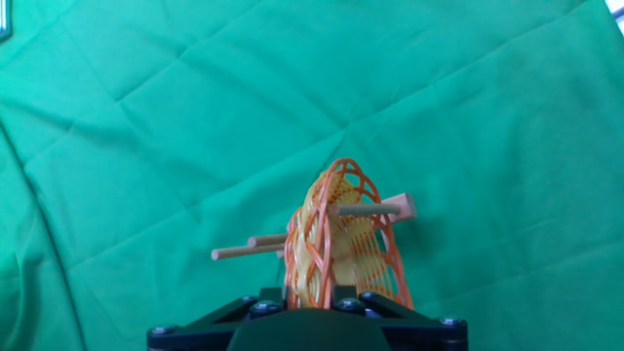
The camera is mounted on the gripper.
Question: Looking at this photo, what's the depth of the surface at (400, 231)? Reply in plain English.
Answer: I'd say 40.7 centimetres.

Question: Looking at this photo, what's the depth of the surface at (317, 131)? Reply in plain English.
Answer: I'd say 45.3 centimetres.

Question: Looking at this photo, what's the depth of the surface at (580, 187)? Reply in plain English.
Answer: I'd say 34.8 centimetres.

Question: Looking at this photo, what's the depth of the surface at (113, 200)? Reply in plain English.
Answer: I'd say 56.9 centimetres.

Question: Looking at this photo, what's the depth of the surface at (97, 100)? Reply in plain English.
Answer: I'd say 59.7 centimetres.

